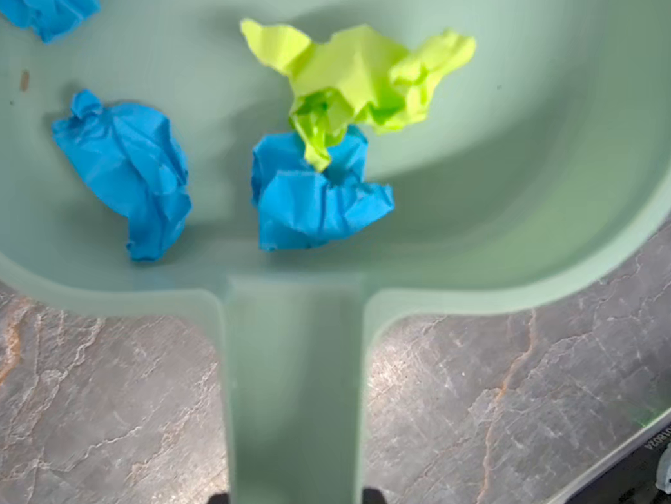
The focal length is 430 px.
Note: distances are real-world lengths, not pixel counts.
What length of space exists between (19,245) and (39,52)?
0.046m

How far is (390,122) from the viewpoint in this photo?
0.102 m

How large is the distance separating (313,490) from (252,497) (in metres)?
0.011

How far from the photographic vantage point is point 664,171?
81 millimetres

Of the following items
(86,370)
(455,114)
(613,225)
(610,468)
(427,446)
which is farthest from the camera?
(610,468)

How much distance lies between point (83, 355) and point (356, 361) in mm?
219

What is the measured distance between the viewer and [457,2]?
101 millimetres

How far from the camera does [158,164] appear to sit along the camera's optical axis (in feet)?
0.323

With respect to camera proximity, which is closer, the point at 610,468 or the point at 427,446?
the point at 427,446

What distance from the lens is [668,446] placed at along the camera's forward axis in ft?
1.134

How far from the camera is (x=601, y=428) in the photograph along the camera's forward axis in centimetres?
33.8

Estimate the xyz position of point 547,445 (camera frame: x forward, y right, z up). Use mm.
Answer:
(325, 148, -129)

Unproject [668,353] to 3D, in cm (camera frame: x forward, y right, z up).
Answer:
(35.4, 24.5, -7.2)

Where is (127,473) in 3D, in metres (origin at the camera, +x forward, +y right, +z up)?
(0.240, -0.124, -0.123)

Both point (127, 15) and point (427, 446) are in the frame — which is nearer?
point (127, 15)

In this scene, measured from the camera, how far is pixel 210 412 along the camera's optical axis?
0.832 feet

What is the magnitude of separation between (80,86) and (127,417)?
20.0cm

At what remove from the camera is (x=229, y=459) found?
2.95 inches

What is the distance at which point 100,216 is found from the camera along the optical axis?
0.101 m

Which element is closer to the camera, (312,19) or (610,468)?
(312,19)

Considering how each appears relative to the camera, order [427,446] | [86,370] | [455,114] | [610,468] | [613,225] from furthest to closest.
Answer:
[610,468] → [427,446] → [86,370] → [455,114] → [613,225]

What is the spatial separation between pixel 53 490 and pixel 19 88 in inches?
9.08

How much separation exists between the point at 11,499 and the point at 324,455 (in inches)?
9.98
